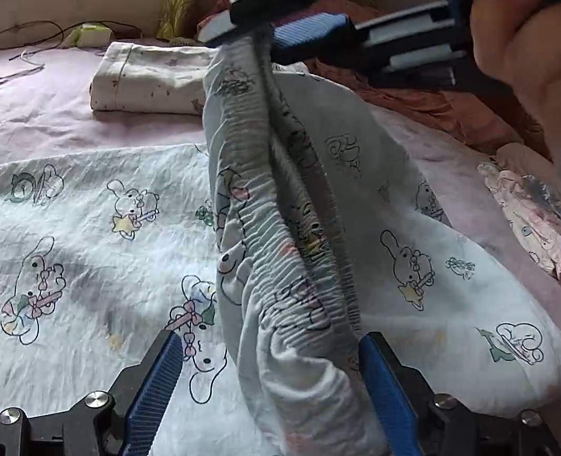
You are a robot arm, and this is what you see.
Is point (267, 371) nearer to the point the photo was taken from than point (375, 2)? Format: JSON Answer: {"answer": true}
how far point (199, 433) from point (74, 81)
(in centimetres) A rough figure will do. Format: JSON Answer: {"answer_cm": 59}
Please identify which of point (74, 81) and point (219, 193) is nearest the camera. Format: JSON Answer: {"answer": "point (219, 193)"}
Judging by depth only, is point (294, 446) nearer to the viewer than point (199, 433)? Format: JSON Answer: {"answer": true}
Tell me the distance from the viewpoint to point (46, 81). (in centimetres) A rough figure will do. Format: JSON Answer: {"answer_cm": 43}
